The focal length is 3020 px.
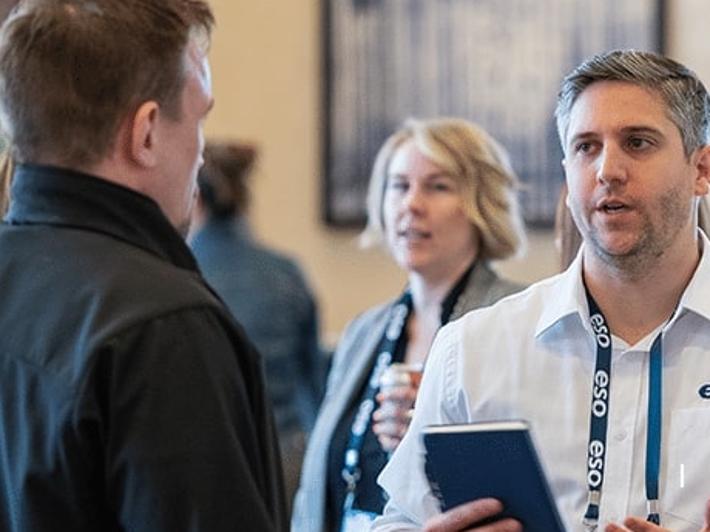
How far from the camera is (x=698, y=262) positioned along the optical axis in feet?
15.2

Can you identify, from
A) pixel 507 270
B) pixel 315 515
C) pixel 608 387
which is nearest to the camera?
pixel 608 387

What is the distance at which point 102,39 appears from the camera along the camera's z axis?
3.70 meters

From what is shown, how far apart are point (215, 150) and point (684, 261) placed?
19.6 feet

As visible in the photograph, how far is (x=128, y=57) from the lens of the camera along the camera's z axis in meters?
3.72

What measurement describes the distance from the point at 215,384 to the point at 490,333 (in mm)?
1319

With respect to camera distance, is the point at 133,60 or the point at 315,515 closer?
the point at 133,60

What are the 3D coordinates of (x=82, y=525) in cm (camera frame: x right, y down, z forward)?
(-31, 29, 344)

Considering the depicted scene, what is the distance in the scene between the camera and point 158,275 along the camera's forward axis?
3.56 metres

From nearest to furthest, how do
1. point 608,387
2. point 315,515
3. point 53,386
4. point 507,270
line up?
point 53,386, point 608,387, point 315,515, point 507,270

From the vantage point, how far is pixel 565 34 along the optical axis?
1163 cm

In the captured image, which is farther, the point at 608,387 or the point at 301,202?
the point at 301,202

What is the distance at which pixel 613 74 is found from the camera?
461cm

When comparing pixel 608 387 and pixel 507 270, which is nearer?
pixel 608 387

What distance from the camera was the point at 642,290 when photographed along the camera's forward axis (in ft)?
15.0

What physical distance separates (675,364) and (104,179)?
3.64 feet

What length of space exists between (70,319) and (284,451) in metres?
6.19

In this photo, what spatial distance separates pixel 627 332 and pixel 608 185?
0.23 metres

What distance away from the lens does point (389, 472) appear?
4.75 m

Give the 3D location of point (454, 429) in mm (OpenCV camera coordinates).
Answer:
(125, 205, 3780)

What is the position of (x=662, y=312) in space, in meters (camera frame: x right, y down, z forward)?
(0.46, 0.07, 4.56)

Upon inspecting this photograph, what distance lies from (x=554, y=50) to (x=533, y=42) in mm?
99

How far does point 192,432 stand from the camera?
3.40 m
